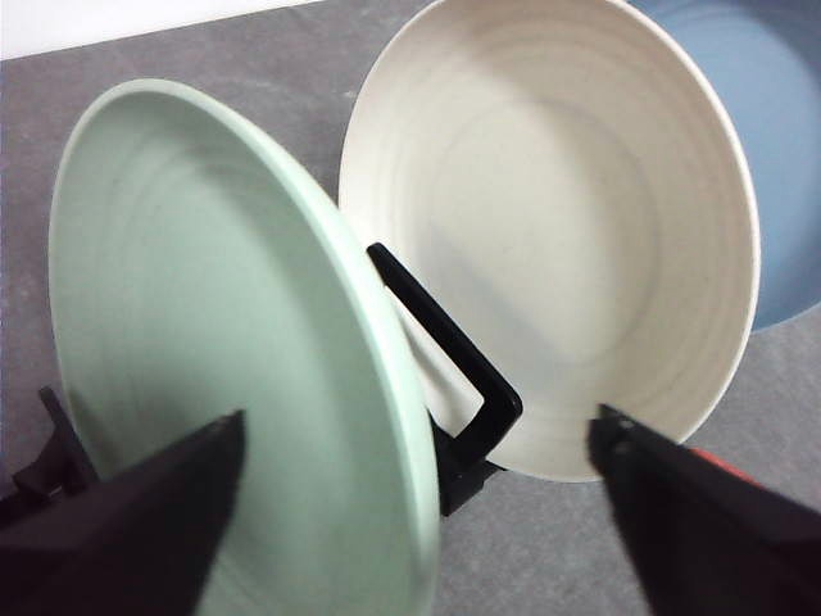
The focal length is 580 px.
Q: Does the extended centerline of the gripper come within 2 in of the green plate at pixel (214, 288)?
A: No.
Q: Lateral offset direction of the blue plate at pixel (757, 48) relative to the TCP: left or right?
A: Right.
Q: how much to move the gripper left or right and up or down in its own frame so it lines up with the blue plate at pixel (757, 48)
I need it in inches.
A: 7.1 in right; 3.7 in up.
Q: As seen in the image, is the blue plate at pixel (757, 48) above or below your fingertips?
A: Above.
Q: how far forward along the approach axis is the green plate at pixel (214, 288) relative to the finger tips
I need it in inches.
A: About 2.8 in.
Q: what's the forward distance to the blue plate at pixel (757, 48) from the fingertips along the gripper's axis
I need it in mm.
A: About 227 mm.
